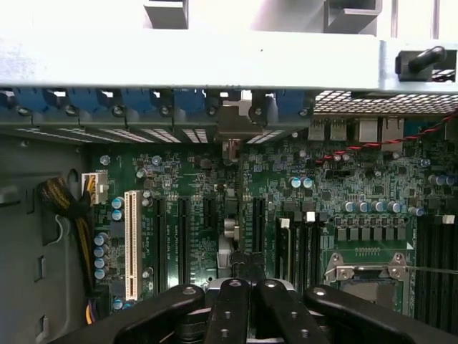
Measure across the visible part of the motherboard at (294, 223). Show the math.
True size ≈ 27.2 cm
Endpoints: (93, 220), (417, 225)
Size in the image = √((417 - 93)² + (225 - 220)²) = 324 px
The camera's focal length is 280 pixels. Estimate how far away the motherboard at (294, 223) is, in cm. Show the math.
Distance from the camera = focal length · true size / size in the image = 280 · 27.2 / 324 = 23.5 cm
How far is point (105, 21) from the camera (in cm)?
23.9
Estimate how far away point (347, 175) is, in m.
0.224
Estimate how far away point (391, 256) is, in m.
0.240
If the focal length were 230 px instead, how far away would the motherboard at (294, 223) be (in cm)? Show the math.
Distance from the camera = focal length · true size / size in the image = 230 · 27.2 / 324 = 19.3 cm
